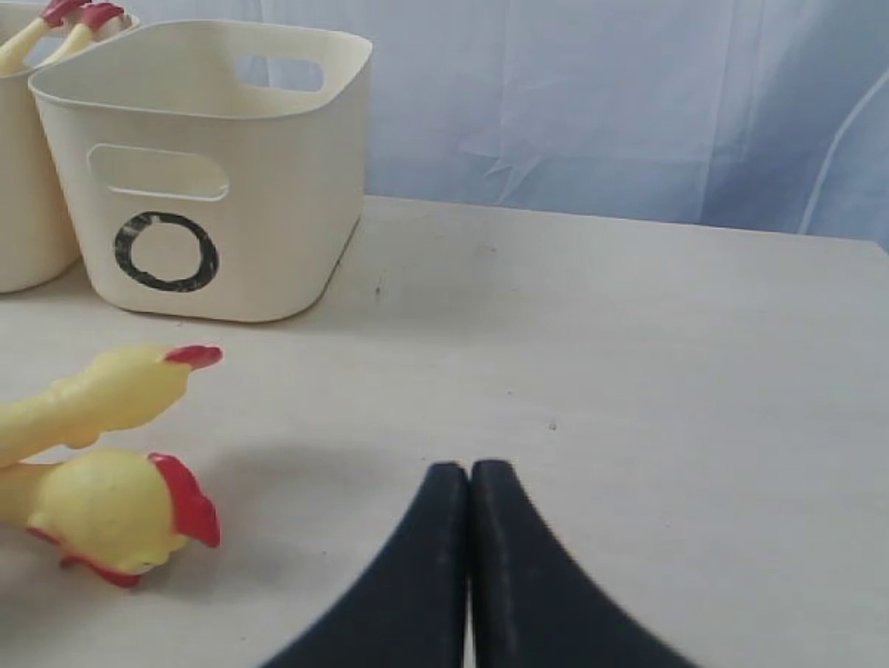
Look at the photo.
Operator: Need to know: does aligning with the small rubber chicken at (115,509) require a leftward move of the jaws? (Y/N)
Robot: Y.
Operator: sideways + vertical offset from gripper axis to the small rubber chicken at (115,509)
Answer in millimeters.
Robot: You'd move 140 millimeters left and 102 millimeters down.
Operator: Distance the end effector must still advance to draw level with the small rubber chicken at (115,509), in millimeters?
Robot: 150 millimeters or so.
